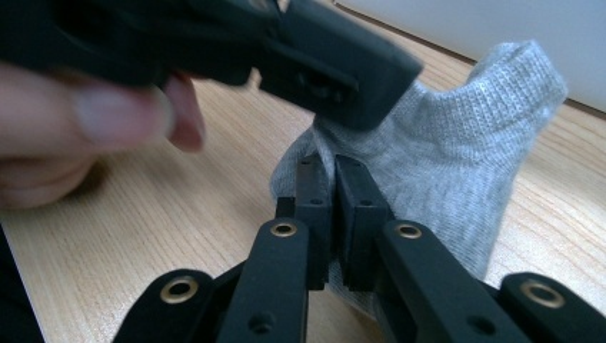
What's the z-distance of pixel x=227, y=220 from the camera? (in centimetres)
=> 12.2 cm
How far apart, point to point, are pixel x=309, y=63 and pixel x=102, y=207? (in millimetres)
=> 108 mm
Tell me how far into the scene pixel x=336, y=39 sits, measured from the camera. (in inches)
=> 3.1 in
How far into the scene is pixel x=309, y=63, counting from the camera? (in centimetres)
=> 8.2 cm
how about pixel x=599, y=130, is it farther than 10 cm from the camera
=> yes
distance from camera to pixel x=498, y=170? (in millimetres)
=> 92 mm
